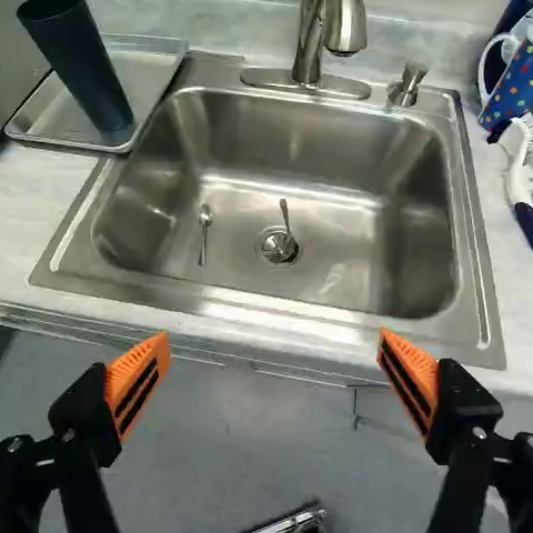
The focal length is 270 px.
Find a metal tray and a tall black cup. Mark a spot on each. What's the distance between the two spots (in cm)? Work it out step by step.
Metal tray: at (146, 61), depth ≈ 55.7 cm
Tall black cup: at (62, 28), depth ≈ 32.6 cm
Difference in the image plane ≈ 14.2 cm
Depth difference = 55.7 − 32.6 = 23.1 cm
Straight-line distance = √(difference in the image plane² + depth difference²) = √(14.2² + 23.1²) = 27.1 cm
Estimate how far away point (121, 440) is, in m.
0.13
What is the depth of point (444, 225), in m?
0.43
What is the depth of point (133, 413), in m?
0.14
